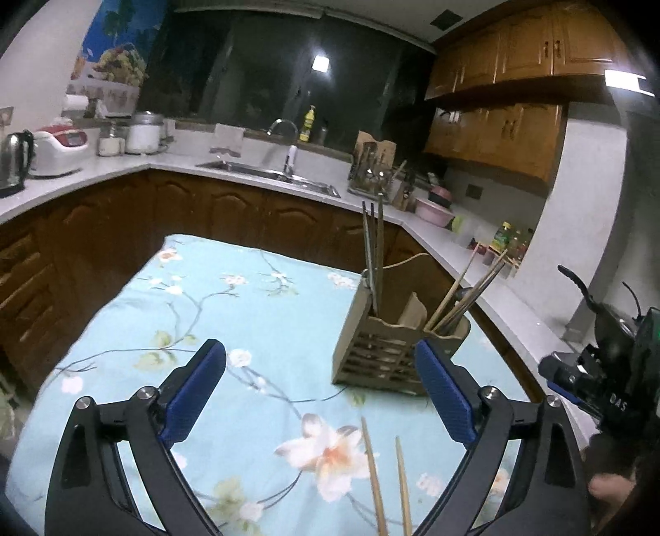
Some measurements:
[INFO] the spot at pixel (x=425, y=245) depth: 40.1 inches
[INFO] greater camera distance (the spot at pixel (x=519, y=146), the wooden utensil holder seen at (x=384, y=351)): the spot at pixel (x=519, y=146)
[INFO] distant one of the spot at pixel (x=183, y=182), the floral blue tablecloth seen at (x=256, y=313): the spot at pixel (x=183, y=182)
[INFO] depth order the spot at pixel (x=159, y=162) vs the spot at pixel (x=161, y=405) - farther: the spot at pixel (x=159, y=162)
